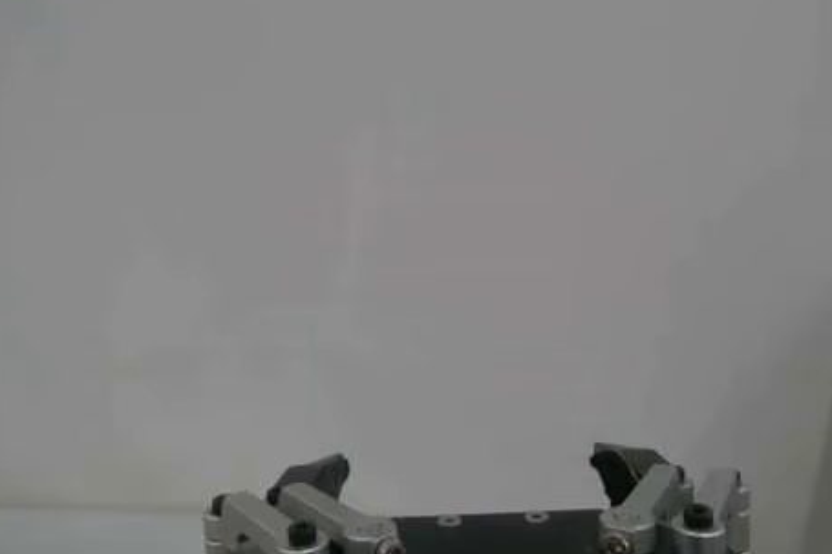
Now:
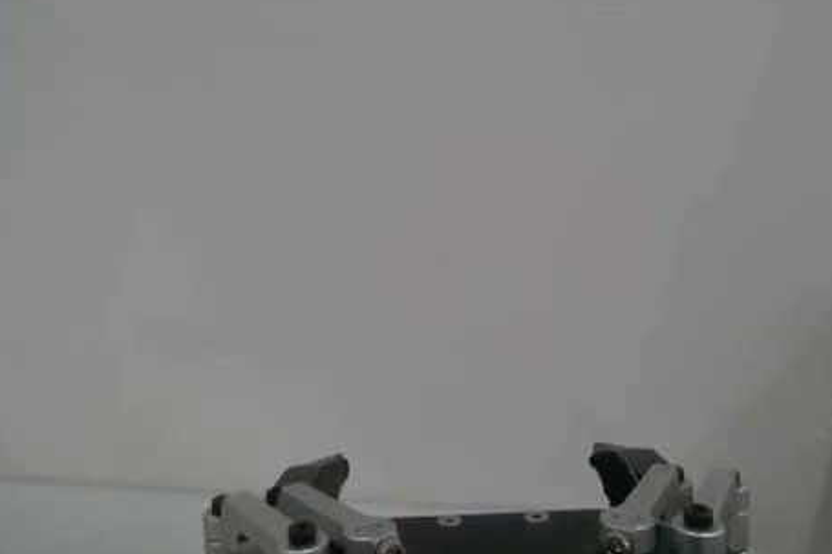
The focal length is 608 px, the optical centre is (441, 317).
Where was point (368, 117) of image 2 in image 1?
[355, 142]
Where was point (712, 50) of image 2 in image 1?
[689, 68]
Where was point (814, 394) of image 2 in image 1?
[801, 400]
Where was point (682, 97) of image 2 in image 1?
[662, 115]
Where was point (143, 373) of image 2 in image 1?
[141, 398]
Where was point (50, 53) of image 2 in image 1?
[42, 88]
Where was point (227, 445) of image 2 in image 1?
[226, 465]
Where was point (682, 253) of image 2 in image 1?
[667, 266]
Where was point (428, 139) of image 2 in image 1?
[415, 162]
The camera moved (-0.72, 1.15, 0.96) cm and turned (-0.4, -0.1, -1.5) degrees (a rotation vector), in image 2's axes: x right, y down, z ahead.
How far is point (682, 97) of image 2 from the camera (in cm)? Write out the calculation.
Same point in image 1: (662, 115)
Lens distortion: small
Corrected for the turn = (662, 115) rotated by (0.4, 0.1, 1.5) degrees = (669, 116)
Parallax in y = 116 - 97 = 19 px
Pixels from centre = 116 - 317 = -201 px
Depth = (focal length * move down - pixels from centre * move ahead) / parallax = (608 * 1.15 - (-201) * 0.96) / 19 = (699.2 - (-192.96)) / 19 = 892.16 / 19 = 47.0 cm
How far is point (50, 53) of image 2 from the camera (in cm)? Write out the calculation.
Same point in image 1: (42, 88)
Lens distortion: small
Corrected for the turn = (42, 88) rotated by (0.4, 0.1, 1.5) degrees = (49, 73)
Parallax in y = 73 - 53 = 20 px
Pixels from centre = 73 - 317 = -244 px
Depth = (focal length * move down - pixels from centre * move ahead) / parallax = (608 * 1.15 - (-244) * 0.96) / 20 = (699.2 - (-234.24)) / 20 = 933.44 / 20 = 46.7 cm
